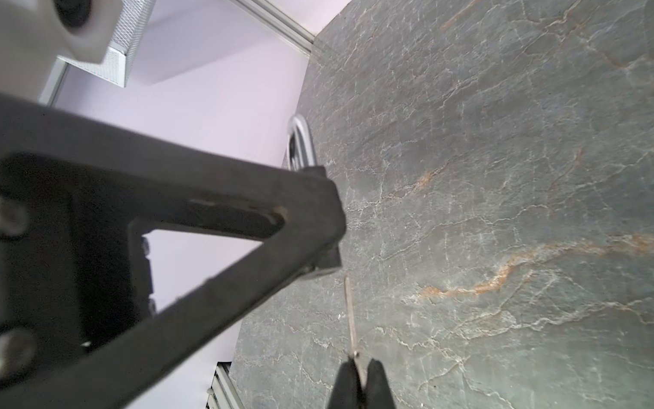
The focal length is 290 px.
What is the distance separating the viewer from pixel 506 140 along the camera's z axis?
0.698 ft

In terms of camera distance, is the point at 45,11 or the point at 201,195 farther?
the point at 45,11

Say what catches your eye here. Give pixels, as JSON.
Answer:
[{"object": "thin silver key", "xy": [350, 318]}]

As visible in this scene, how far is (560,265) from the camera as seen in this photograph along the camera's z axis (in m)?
0.161

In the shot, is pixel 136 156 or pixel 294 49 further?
pixel 294 49

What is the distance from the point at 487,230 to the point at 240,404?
1.626 feet

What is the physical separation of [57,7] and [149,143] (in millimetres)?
67

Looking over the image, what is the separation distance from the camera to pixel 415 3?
0.374 metres

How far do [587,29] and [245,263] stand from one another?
0.260 metres

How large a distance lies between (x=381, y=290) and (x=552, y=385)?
0.511ft

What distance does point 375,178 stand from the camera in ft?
1.124

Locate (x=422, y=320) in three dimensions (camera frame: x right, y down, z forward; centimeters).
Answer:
(8.2, 9.2, 23.4)

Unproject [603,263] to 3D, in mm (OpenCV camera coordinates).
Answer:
(153, 31, 143)

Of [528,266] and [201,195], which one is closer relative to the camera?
[201,195]

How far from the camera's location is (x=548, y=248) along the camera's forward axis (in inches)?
6.62

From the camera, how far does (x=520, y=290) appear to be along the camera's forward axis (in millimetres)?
176

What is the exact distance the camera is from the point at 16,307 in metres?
0.053

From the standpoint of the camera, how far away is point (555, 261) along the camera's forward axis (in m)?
0.163
